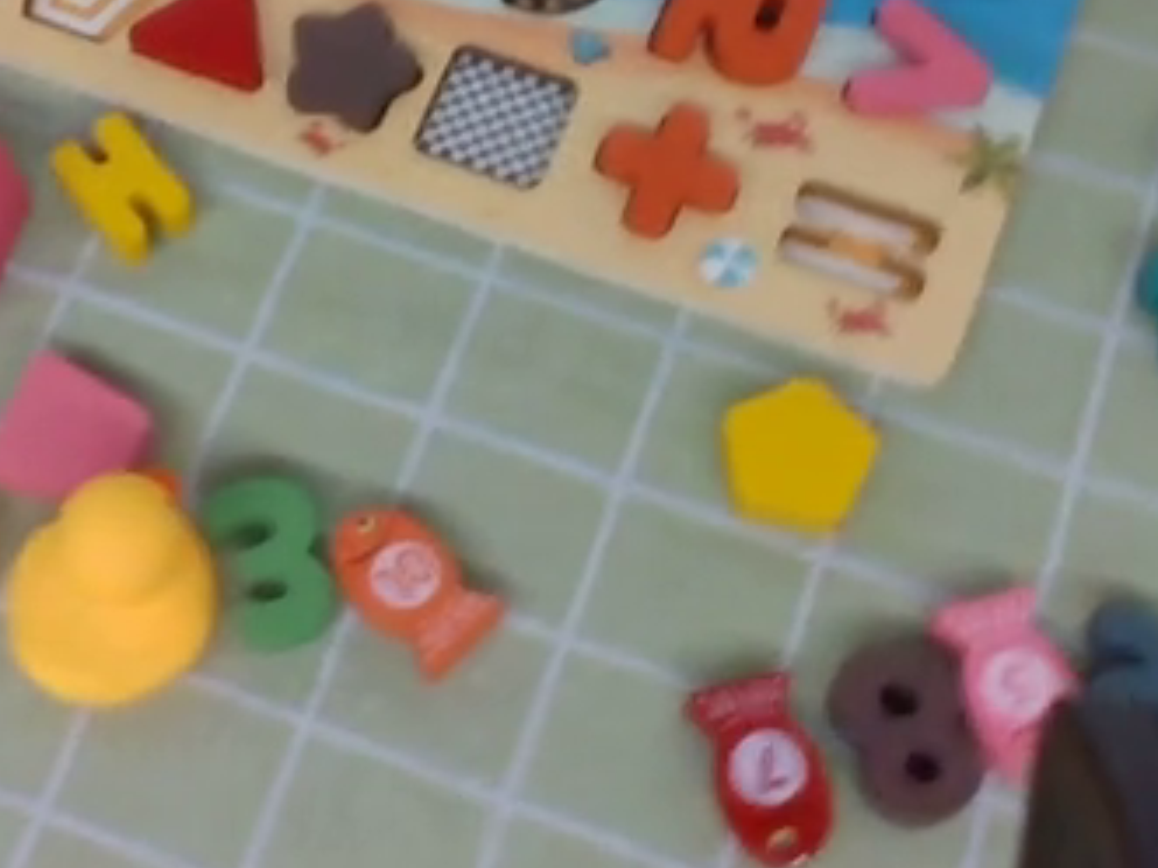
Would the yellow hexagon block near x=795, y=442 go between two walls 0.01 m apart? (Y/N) N.
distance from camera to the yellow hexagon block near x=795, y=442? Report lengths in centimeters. 50.3 cm.
